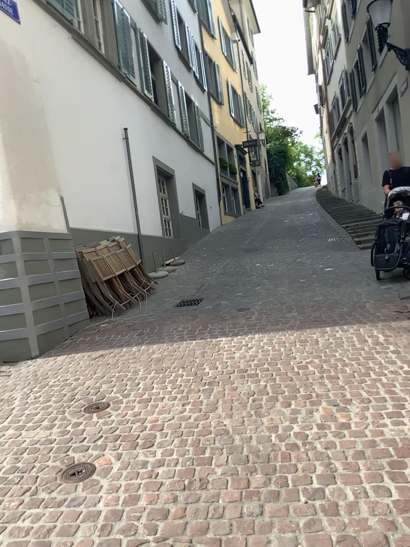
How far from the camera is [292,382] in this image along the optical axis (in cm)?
334

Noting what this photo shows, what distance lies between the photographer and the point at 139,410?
10.4ft

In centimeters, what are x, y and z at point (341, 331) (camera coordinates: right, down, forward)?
(132, 61, 438)

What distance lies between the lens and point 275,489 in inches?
85.6

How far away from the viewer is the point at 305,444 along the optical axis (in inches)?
99.1

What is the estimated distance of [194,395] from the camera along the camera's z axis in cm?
330

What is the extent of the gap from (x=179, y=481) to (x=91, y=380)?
1.69 metres

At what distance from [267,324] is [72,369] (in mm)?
2040

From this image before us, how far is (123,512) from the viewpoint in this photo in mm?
2127

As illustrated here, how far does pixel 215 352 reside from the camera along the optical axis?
13.6 feet

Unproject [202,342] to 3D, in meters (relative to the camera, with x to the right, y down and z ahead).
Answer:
(-0.01, 0.73, 4.50)

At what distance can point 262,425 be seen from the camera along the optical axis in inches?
109

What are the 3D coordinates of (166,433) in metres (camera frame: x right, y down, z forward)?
(-0.23, 1.02, 2.80)

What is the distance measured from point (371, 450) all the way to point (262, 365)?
1401 mm

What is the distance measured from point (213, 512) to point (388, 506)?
30.4 inches

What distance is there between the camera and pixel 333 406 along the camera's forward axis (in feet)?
9.55
